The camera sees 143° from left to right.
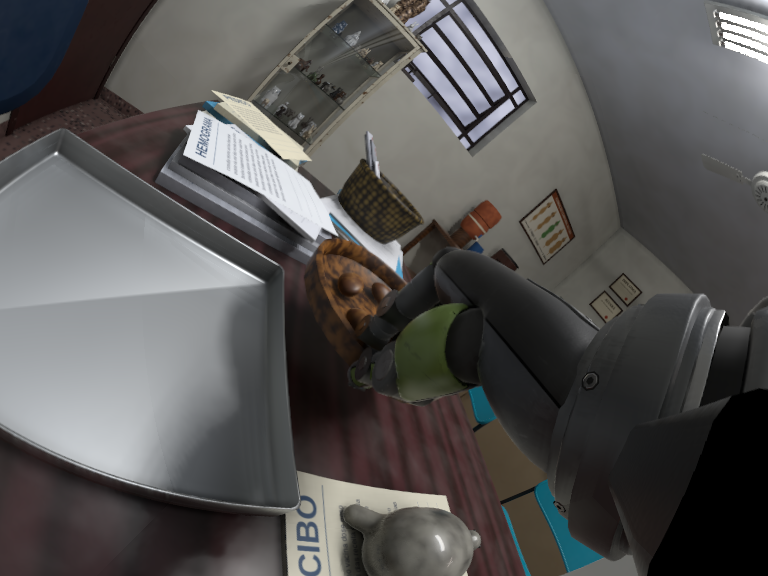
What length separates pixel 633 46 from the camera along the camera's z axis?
3.557ft

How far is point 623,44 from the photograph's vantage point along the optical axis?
1.148 m

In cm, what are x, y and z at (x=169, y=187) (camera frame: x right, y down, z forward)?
(-20.2, -9.4, 23.1)

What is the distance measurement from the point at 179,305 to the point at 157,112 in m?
0.322

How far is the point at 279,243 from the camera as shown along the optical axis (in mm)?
322

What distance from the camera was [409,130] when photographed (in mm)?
2001

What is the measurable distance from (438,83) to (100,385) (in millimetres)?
2443

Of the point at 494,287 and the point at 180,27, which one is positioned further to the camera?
the point at 180,27

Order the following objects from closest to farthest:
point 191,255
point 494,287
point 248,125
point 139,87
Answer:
point 494,287, point 191,255, point 248,125, point 139,87

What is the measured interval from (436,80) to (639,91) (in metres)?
1.580

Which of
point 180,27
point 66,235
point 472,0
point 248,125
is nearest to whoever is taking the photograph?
point 66,235

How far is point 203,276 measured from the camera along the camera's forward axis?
209 millimetres

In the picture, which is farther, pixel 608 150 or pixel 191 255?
pixel 608 150

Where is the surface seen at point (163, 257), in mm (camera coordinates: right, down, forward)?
(-161, -22, 184)

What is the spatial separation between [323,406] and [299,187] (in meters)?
0.287

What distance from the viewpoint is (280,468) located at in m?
0.144

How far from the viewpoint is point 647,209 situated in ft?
7.872

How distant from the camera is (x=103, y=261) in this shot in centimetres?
13.7

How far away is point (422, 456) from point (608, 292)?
398.5 centimetres

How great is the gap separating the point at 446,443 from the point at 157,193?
0.378 meters

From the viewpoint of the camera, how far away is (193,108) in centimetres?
38.6

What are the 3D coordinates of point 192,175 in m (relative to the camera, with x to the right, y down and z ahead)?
(-0.183, -0.108, 0.242)

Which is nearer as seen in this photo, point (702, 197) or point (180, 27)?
point (180, 27)
